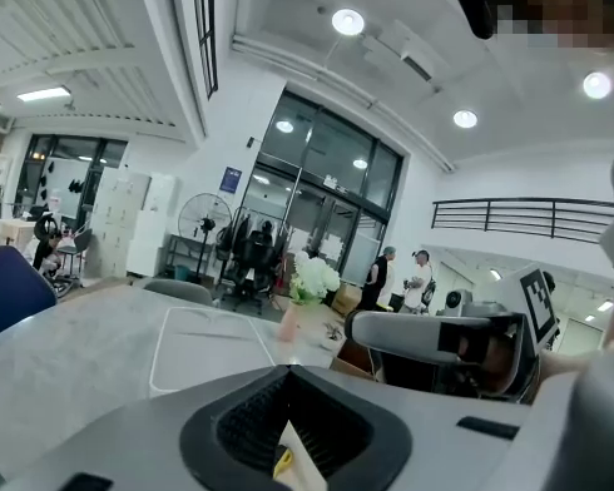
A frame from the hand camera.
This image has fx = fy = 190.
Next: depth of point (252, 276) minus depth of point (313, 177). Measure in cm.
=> -151 centimeters
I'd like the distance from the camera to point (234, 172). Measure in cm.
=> 328 centimeters
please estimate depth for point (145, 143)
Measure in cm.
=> 261 centimeters
